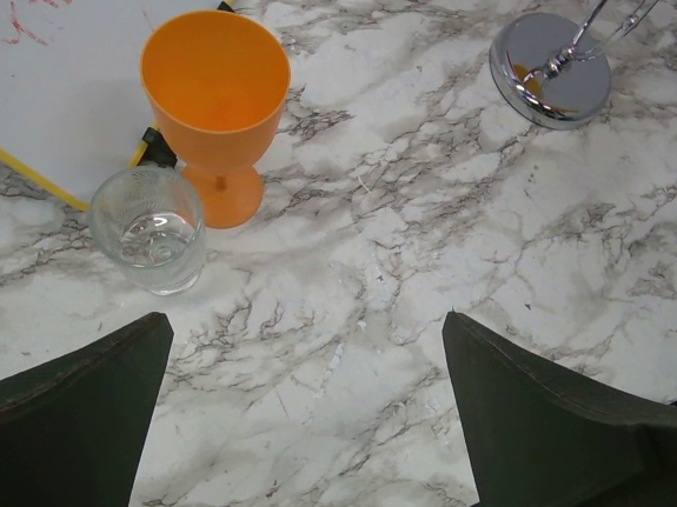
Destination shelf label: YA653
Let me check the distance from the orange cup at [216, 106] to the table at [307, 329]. 0.195 m
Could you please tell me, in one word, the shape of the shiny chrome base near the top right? Round
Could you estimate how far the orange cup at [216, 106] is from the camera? 0.333 m
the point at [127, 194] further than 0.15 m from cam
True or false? true
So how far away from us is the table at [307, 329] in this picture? 0.400 m
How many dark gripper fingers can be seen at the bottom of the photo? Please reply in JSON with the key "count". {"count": 2}
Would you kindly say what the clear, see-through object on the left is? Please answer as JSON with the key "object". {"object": "glass"}
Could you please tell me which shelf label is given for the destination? Shelf label YA653
